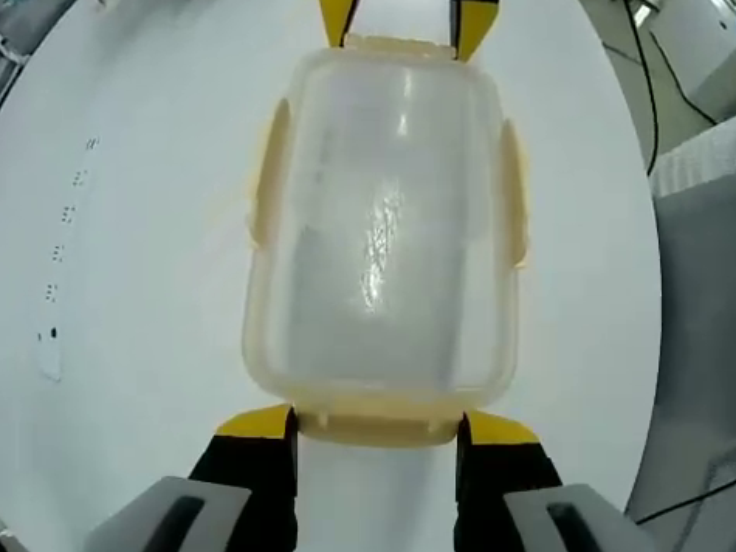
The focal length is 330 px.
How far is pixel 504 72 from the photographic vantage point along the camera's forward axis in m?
0.252

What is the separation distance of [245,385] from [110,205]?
0.708 ft

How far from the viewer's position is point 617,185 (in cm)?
23.2

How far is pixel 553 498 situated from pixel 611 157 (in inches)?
12.36

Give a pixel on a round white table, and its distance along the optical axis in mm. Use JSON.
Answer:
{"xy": [121, 262], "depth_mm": 227}

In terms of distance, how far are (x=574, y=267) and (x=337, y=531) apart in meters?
0.273

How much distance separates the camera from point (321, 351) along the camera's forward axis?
161 mm

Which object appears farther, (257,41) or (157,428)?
(257,41)

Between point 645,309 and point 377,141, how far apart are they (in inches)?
10.54

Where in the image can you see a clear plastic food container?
[381,224]

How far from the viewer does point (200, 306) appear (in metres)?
0.221

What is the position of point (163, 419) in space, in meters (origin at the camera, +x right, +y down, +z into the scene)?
(-0.163, 0.116, 0.206)

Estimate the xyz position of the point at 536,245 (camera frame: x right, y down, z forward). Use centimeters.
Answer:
(12.8, -2.2, 22.4)

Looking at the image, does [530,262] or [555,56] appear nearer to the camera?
[530,262]

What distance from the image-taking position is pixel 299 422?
0.351 ft

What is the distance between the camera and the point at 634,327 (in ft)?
0.692

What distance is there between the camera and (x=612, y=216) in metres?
0.227

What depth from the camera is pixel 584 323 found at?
8.40 inches

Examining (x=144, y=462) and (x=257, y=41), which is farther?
(x=257, y=41)
